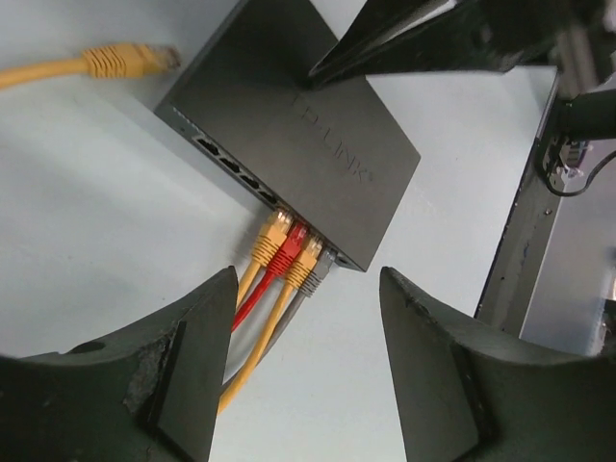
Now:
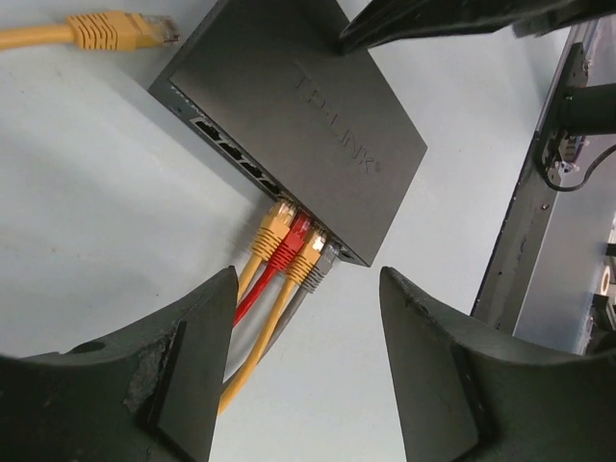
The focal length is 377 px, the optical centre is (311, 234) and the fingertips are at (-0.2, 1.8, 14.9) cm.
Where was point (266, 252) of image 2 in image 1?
[264, 258]
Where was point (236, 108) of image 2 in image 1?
[234, 126]
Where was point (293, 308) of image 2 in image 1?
[291, 311]
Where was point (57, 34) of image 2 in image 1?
[73, 66]
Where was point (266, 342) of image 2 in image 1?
[265, 343]
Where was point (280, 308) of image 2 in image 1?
[279, 311]
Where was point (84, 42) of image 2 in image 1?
[96, 72]
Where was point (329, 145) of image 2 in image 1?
[323, 157]
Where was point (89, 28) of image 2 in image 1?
[100, 59]
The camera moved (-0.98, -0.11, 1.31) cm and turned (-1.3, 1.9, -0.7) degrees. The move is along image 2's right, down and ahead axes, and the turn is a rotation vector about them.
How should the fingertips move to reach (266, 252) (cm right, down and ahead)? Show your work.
Match in image 1: (264, 258)
Lens distortion: small
Corrected for the turn = (264, 258) rotated by (1.3, -1.9, 0.7) degrees = (251, 249)
Disparity in x = 251 - 266 = -15 px
Pixels from centre = 251 - 311 = -60 px
Depth = (focal length * move right - pixels from centre * move ahead) / disparity = (377 * (-0.98) - (-60) * 1.31) / (-15) = (-369.46 - (-78.6)) / (-15) = -290.86 / (-15) = 19.4 cm
Right of the camera = (x - centre x) * depth / focal length = (266 - 311) * 19.4 / 377 = -2.3 cm
Down from the camera = (y - centre y) * depth / focal length = (252 - 234) * 19.4 / 377 = 0.9 cm
Offset = (right, down, depth) - fingertips = (-2.3, 0.9, 19.4) - (-0.2, 1.8, 14.9) = (-2.1, -0.9, 4.5) cm
If I closed now, would that point be between the fingertips? no
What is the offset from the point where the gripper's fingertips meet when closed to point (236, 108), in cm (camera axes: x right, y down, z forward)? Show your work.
Match in image 1: (234, 126)
Lens distortion: small
Corrected for the turn = (234, 126) rotated by (1.3, -1.9, 0.7) degrees = (222, 115)
Disparity in x = 222 - 236 = -14 px
Pixels from centre = 222 - 311 = -89 px
Depth = (focal length * move right - pixels from centre * move ahead) / disparity = (377 * (-0.98) - (-89) * 1.31) / (-14) = (-369.46 - (-116.59)) / (-14) = -252.87 / (-14) = 18.1 cm
Right of the camera = (x - centre x) * depth / focal length = (236 - 311) * 18.1 / 377 = -3.6 cm
Down from the camera = (y - centre y) * depth / focal length = (108 - 234) * 18.1 / 377 = -6.0 cm
Offset = (right, down, depth) - fingertips = (-3.6, -6.0, 18.1) - (-0.2, 1.8, 14.9) = (-3.4, -7.8, 3.2) cm
If I closed now, would that point be between the fingertips? no
